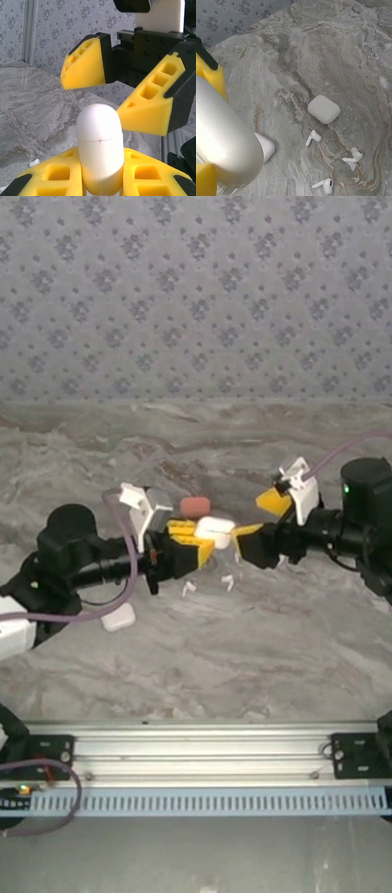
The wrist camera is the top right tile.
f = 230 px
proximity winner the point at (281,65) vs the point at (202,14)	The point at (281,65)
depth at the marble table @ (361,49)	522 mm
front-most of the point at (204,193), the point at (319,136)	The point at (204,193)
closest between the point at (255,3) and the point at (372,93)	The point at (372,93)
3D distance between the marble table @ (361,49) and the point at (281,65)	195 mm
